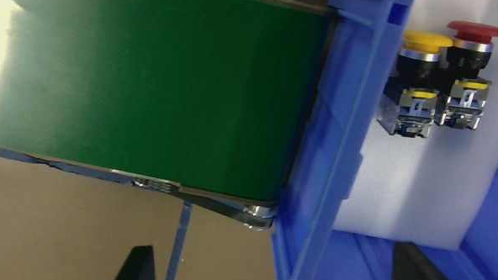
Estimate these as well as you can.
### In the approach direction, what's the distance between the fingertips and the red mushroom-capped push-button @ (467, 77)?
about 143 millimetres

### From the jaws, how far left or right is the red mushroom-capped push-button @ (467, 77)?
right: 160 millimetres

### How much distance separates the camera from the yellow-capped push-button @ (415, 77)?
about 298 millimetres

### What's the horizontal offset of the yellow-capped push-button @ (415, 77) from the tool tip in this view?
right: 121 millimetres

### Should the gripper go up or down in the onboard camera view so it's aimed squarely at the red mushroom-capped push-button @ (467, 77)?
up

